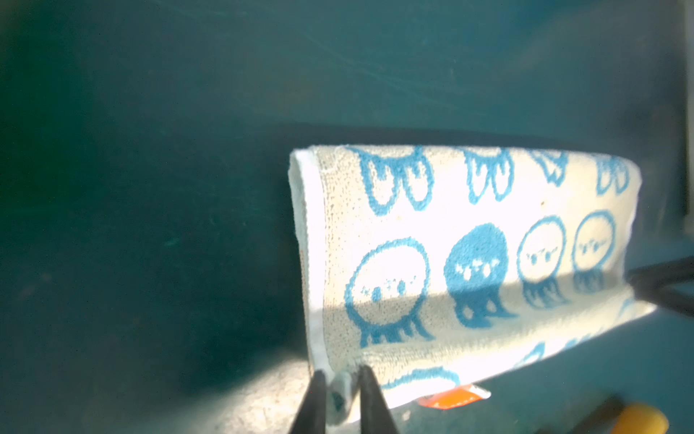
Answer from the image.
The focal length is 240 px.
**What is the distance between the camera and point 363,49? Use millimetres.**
around 124 millimetres

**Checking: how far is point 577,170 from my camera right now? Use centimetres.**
around 15.5 centimetres

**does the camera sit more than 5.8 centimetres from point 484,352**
yes

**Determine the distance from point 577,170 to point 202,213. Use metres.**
around 0.216 metres

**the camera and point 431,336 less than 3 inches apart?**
no

